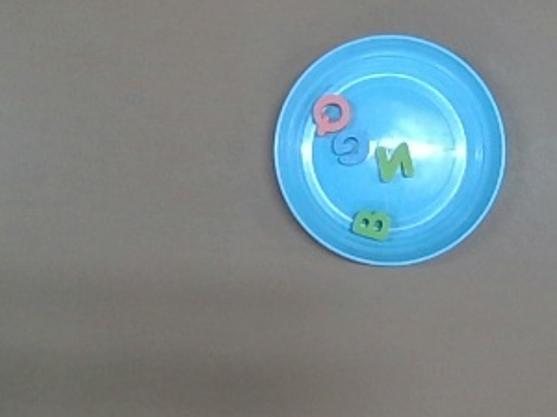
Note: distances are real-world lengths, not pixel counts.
Question: How far does the spot at pixel (535,151) sit from the spot at pixel (401,262)? Answer in a sentence.
Answer: The 3D distance between the spot at pixel (401,262) and the spot at pixel (535,151) comes to 15.7 centimetres.

Question: Can you estimate how far the spot at pixel (162,182) is from the spot at pixel (39,401)? Reply in plain English.
Answer: Straight-line distance, the spot at pixel (39,401) to the spot at pixel (162,182): 22.5 centimetres.

Question: Estimate depth: the spot at pixel (39,401). Answer in a sentence.
Answer: The spot at pixel (39,401) appears at a camera distance of 66.6 centimetres.

Question: distance from camera to the spot at pixel (162,182)? Answer in a sentence.
Answer: The spot at pixel (162,182) has a depth from the camera of 65.5 centimetres.

